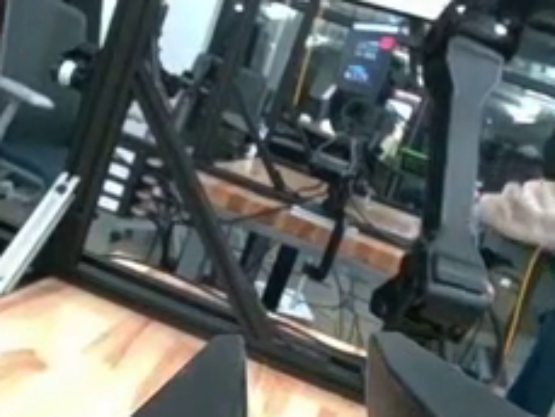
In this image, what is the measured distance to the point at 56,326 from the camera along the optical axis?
0.695 meters

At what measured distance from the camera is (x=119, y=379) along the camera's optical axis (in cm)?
62.8

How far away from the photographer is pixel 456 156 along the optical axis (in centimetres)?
76.2

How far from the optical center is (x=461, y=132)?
2.530ft

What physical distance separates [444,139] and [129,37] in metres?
0.324

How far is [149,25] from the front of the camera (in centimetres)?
78.7

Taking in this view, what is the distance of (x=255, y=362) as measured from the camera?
77.4 centimetres

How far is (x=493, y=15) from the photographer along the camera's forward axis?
0.791m

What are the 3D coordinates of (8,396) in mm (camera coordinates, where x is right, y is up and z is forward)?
(-186, -130, 533)

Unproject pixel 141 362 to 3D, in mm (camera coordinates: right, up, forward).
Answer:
(-118, -134, 680)

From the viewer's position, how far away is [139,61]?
79.5 cm

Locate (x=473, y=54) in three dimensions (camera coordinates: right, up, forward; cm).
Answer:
(19.4, 15.2, 80.0)

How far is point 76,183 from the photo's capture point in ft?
2.663
